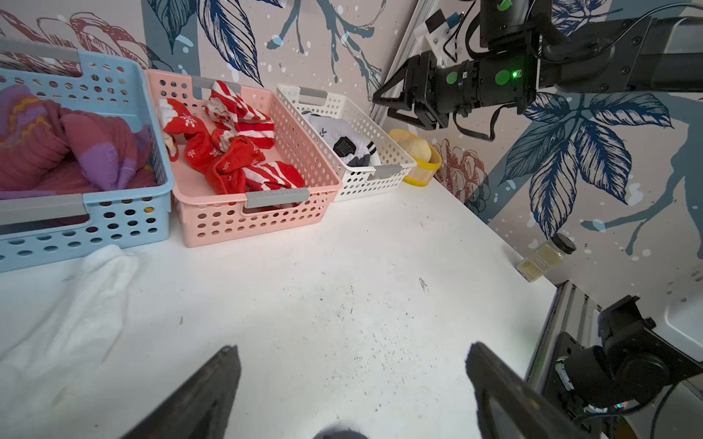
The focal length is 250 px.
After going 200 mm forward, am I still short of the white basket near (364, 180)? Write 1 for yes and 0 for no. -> 1
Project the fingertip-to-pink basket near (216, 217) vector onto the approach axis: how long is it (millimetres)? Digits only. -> 187
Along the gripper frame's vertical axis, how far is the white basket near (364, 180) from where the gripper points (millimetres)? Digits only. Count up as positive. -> -69
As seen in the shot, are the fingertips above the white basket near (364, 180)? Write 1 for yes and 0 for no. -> 0
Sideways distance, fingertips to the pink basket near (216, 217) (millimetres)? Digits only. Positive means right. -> -152
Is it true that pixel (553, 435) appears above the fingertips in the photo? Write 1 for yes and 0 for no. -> 0
